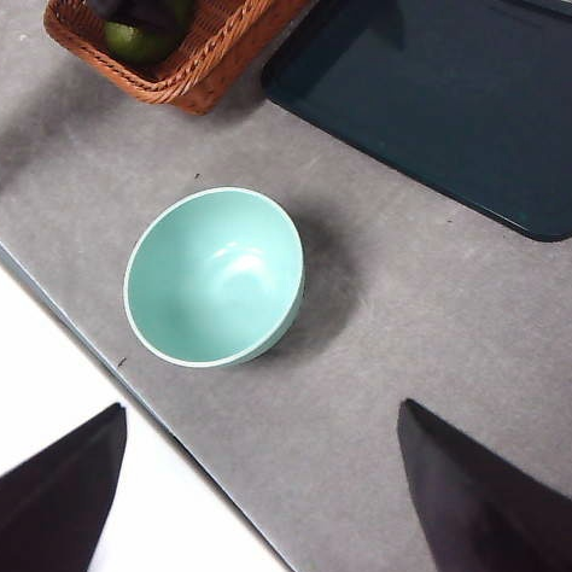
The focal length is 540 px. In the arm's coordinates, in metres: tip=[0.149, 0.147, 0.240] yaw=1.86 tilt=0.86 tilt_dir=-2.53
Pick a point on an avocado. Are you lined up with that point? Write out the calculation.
Avocado: at (141, 42)
Where the gripper would land if lowered vertically: (394, 494)
Offset right in the image ≈ -0.167 m
Offset up in the image ≈ 0.357 m
Image right, in the arm's axes = (cos(yaw), sin(yaw)) = (cos(1.86), sin(1.86)) = (-0.285, 0.958)
Image up, in the arm's axes = (-sin(yaw), cos(yaw)) = (-0.958, -0.285)
Move = offset right × image right + offset up × image up = -0.167 × (-0.285, 0.958) + 0.357 × (-0.958, -0.285) = (-0.294, -0.262) m
Target = tip + move = (0.149, 0.147) + (-0.294, -0.262) = (-0.145, -0.115) m
Length of the move = √((-0.294)² + (-0.262)²) = 0.394 m
Lined up (within 0.02 m)? 0.394 ≥ 0.02, so no
